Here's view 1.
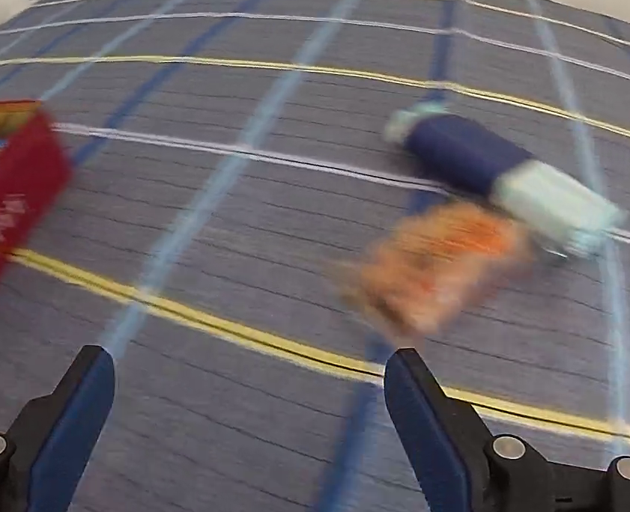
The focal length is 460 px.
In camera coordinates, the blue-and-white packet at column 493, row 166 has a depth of 200 mm.
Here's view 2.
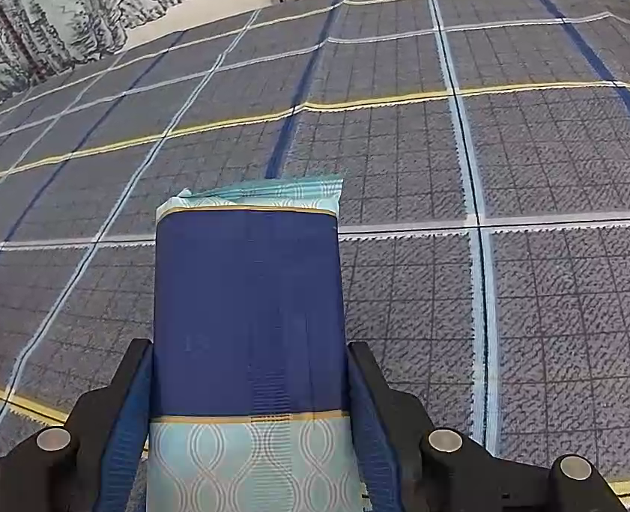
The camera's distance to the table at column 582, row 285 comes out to 151 mm.
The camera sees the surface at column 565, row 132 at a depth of 209 mm.
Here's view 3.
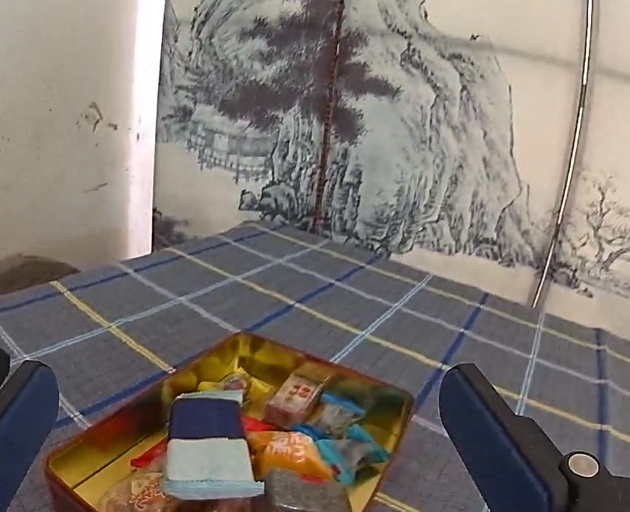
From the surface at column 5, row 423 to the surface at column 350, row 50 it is 926 mm.
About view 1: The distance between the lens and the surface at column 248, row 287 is 196 mm.
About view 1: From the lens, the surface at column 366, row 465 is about 144 mm away.
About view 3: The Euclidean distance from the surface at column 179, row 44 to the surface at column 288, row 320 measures 826 mm.
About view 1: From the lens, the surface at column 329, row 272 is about 200 mm away.
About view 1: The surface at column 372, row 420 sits 155 mm from the camera.
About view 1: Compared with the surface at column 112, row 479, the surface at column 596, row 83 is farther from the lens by 178 mm.
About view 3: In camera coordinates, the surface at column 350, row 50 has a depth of 870 mm.
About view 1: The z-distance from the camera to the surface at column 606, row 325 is 174 mm.
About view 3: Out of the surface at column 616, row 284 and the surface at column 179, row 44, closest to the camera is the surface at column 616, row 284.
